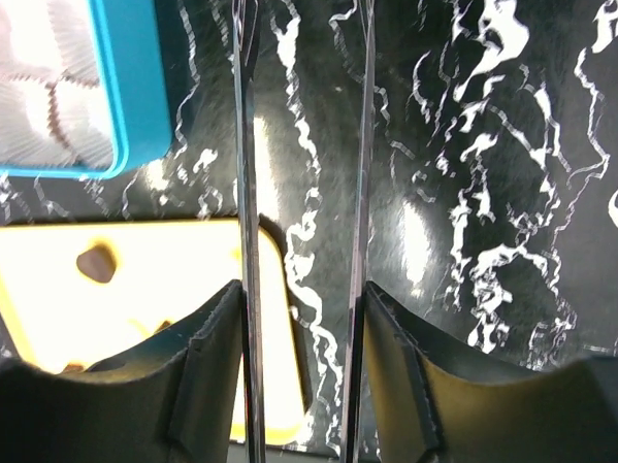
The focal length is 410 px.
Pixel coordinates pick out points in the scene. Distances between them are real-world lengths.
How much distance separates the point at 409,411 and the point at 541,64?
0.749ft

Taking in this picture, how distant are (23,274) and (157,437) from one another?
16.42 inches

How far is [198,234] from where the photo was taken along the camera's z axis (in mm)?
322

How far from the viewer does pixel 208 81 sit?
27.9 cm

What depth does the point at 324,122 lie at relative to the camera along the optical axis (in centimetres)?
27.0

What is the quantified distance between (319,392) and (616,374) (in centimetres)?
35.0

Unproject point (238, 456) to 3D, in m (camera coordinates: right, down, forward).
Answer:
(-0.073, 0.233, 0.414)

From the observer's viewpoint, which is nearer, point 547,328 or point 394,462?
point 394,462

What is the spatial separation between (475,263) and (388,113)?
119mm

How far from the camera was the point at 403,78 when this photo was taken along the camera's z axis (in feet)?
0.81

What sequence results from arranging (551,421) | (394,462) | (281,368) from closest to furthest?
(551,421)
(394,462)
(281,368)

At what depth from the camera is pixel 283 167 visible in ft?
0.95

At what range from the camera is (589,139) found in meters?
0.24

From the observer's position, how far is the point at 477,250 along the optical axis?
0.28 meters

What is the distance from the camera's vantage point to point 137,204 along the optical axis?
1.086 ft

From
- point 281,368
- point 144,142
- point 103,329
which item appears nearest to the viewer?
point 144,142

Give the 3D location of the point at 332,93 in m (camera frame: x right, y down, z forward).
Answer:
(0.015, -0.089, 0.262)

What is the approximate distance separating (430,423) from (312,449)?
0.37 metres

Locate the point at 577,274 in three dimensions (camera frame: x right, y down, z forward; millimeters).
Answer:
(178, 29, 266)

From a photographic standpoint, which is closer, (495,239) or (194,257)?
(495,239)

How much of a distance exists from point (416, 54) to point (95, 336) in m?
0.38

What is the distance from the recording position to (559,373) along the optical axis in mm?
37
